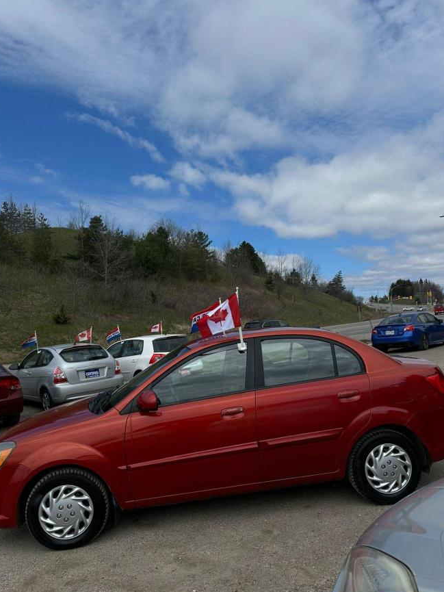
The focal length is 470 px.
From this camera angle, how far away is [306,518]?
3.91 metres

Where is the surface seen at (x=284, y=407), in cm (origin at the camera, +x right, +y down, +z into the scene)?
(52, 94, 394)

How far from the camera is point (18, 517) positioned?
363 cm

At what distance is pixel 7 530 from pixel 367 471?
3234mm

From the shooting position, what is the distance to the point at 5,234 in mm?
49308

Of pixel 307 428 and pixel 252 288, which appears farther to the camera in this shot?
pixel 252 288

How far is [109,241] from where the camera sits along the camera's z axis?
5069 cm

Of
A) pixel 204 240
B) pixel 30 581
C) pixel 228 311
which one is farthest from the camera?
pixel 204 240

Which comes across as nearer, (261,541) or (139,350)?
(261,541)

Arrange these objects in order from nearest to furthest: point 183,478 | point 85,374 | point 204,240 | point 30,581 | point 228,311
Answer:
point 30,581
point 183,478
point 228,311
point 85,374
point 204,240

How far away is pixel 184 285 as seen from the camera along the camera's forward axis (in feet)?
208

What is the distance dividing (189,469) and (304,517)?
1069mm

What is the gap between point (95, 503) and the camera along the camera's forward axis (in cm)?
367

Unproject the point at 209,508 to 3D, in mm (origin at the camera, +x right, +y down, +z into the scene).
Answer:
(-118, 1925, 4207)

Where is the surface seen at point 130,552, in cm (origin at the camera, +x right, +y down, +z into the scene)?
(-69, 194, 350)

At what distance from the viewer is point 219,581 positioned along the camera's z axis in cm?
304

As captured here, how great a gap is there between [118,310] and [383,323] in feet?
100

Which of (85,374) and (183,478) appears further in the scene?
(85,374)

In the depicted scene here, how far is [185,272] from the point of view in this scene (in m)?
67.6

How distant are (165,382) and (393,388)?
202cm

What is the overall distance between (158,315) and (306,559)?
43.8 meters

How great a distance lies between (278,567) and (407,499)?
1383 mm

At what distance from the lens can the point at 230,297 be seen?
205 inches
